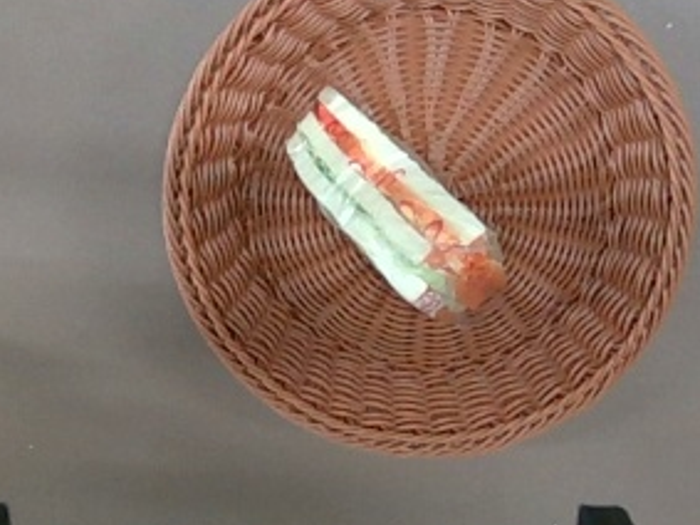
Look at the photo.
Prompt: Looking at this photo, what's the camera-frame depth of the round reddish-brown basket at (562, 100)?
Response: 550 millimetres

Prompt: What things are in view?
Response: A wicker basket, a wrapped sandwich, a grey surface and dark gripper tips

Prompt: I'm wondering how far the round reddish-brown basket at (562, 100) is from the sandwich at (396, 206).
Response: 137 millimetres

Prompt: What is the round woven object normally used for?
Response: It is normally used for holding or carrying things such as food.

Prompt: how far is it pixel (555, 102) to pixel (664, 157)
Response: 70 millimetres

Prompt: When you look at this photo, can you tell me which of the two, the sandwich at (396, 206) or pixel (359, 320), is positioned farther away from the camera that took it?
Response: pixel (359, 320)

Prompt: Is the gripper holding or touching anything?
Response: No, the gripper isn't holding or touching anything.

